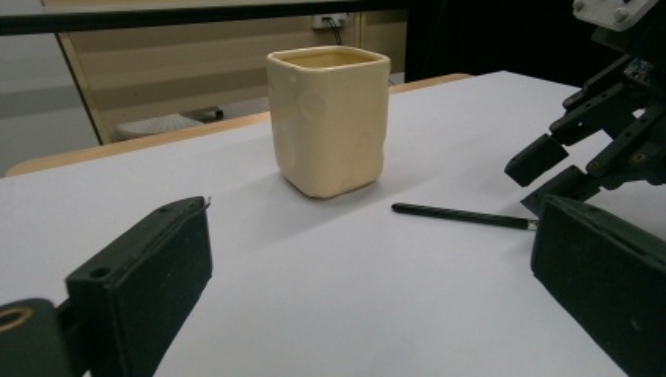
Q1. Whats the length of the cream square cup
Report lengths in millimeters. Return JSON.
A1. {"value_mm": 138}

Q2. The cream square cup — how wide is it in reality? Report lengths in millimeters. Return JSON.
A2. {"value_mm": 94}

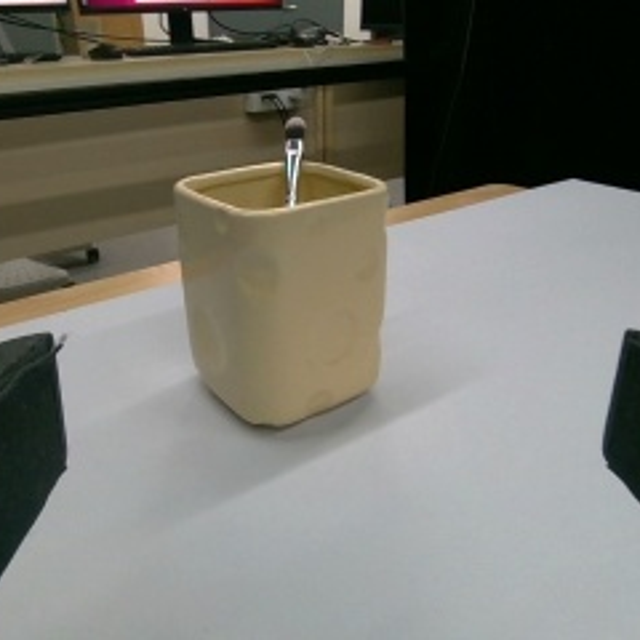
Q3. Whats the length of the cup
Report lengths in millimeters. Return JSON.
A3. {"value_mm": 135}

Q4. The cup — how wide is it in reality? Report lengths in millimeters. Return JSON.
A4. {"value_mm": 95}

